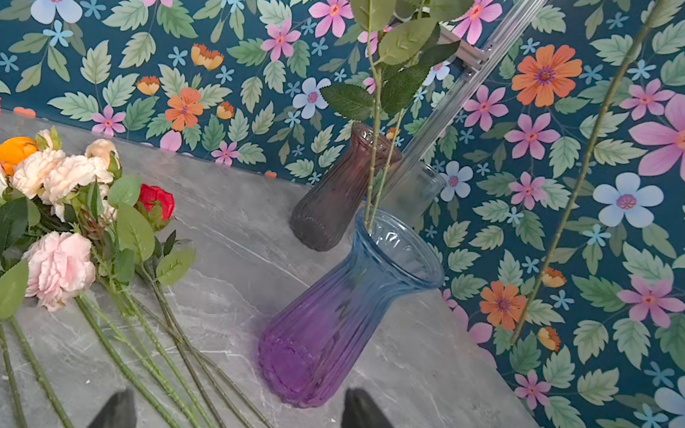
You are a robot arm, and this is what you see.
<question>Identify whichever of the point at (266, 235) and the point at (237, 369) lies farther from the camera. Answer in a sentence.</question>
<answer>The point at (266, 235) is further away.</answer>
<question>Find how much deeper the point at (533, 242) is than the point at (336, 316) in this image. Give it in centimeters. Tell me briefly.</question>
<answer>47.3 cm more distance.</answer>
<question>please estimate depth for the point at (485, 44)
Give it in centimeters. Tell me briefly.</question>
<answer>Looks like 98.5 cm.</answer>
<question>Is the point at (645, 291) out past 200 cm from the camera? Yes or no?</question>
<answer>No</answer>
